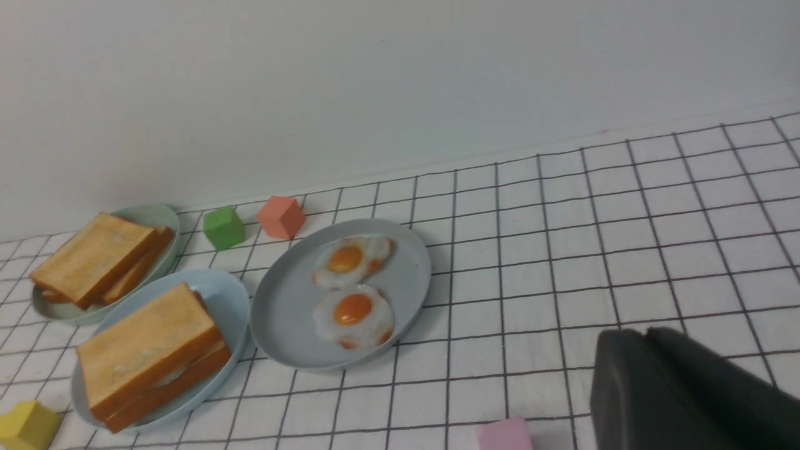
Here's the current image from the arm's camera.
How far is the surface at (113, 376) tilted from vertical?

around 78 deg

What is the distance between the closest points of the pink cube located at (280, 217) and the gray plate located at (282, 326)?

around 0.037m

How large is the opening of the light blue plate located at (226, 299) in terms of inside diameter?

around 0.184m

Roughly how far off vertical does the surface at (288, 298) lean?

around 87 deg

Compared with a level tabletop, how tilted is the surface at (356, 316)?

around 10 deg

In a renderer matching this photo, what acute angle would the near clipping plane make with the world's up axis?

around 42 deg

